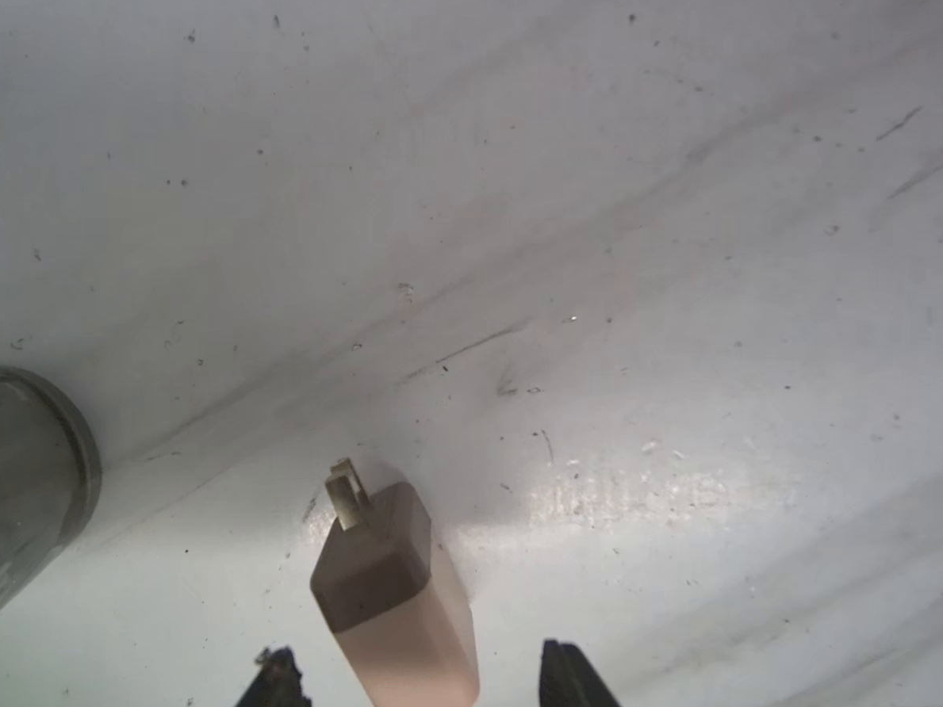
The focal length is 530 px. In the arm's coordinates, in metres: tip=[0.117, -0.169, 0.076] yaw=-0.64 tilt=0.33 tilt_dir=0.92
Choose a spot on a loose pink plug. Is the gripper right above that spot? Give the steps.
Loose pink plug: at (399, 614)
Spot straight below the gripper: (407, 577)
Gap right in the image ≈ -0.002 m
Gap up in the image ≈ -0.008 m
Image right, in the arm's axes = (cos(yaw), sin(yaw)) = (cos(-0.64), sin(-0.64)) = (0.802, -0.597)
Image up, in the arm's axes = (-sin(yaw), cos(yaw)) = (0.597, 0.802)
Move = gap right · image right + gap up · image up = -0.002 · (0.802, -0.597) + (-0.008) · (0.597, 0.802) = (-0.006, -0.005) m
Goal = tip + move = (0.117, -0.169) + (-0.006, -0.005) = (0.111, -0.174) m
Distance to move = √((-0.006)² + (-0.005)²) = 0.008 m
Lined up (within 0.02 m)? 0.008 < 0.02, so yes
